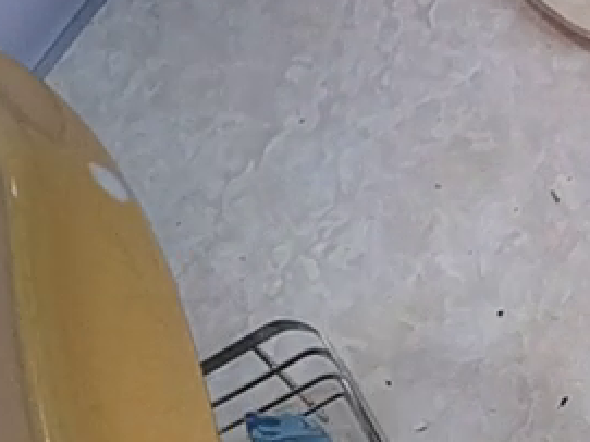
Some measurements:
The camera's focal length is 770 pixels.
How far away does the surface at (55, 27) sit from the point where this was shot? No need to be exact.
approximately 63 cm
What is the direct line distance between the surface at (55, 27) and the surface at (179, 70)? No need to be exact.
approximately 15 cm
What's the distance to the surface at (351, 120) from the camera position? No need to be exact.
approximately 50 cm
